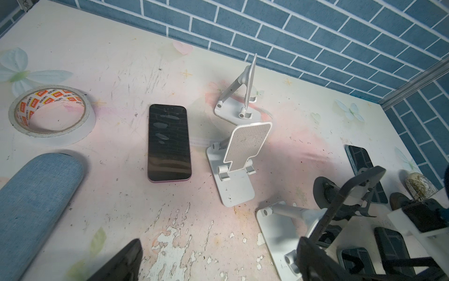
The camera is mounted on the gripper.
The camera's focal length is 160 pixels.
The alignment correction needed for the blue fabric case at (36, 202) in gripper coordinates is 0.210 meters to the left and 0.040 meters down.
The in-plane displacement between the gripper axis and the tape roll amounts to 0.268 meters to the left and 0.027 meters up.
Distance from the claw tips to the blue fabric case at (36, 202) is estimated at 0.229 meters.
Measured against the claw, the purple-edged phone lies left.
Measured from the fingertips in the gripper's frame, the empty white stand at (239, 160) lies 0.038 meters to the right, 0.041 meters down and 0.169 meters forward.
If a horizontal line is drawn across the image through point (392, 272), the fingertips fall above it.
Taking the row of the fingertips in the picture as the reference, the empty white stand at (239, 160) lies above it.
